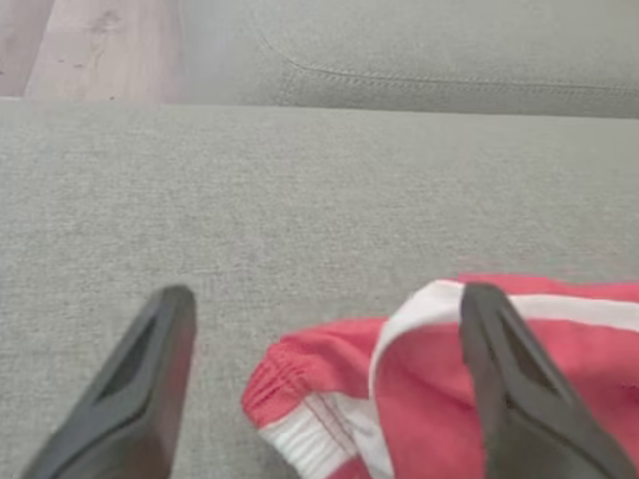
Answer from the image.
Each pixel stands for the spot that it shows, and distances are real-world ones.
point (0, 415) → point (436, 208) length: 196 millimetres
point (350, 304) → point (586, 181) length: 174 millimetres
point (13, 22) → point (348, 457) length: 1456 millimetres
deeper of point (13, 22) and point (436, 208): point (13, 22)
point (586, 181) camera range: 352 millimetres
distant one of point (0, 415), point (350, 304): point (350, 304)
range to point (611, 307): 168 millimetres
range to point (348, 457): 174 millimetres
